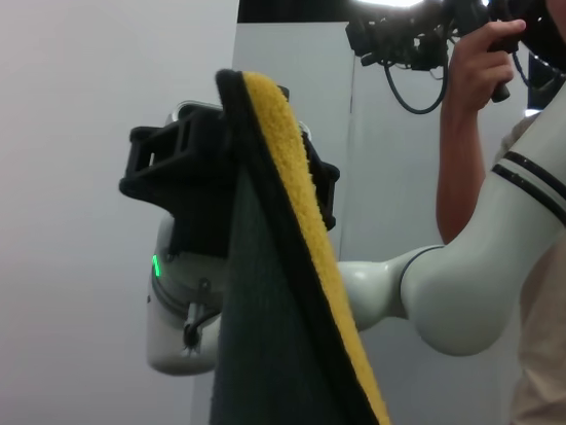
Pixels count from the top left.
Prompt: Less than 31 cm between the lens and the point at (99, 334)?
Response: no

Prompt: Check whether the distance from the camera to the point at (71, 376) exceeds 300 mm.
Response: yes

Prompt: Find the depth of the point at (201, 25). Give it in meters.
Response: 0.885 m, roughly.

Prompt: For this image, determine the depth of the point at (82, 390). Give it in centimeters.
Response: The point at (82, 390) sits about 75.0 cm away.

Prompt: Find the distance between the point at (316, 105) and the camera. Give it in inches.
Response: The point at (316, 105) sits about 56.1 in away.

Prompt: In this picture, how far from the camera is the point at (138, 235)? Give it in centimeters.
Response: Close to 80.5 cm.

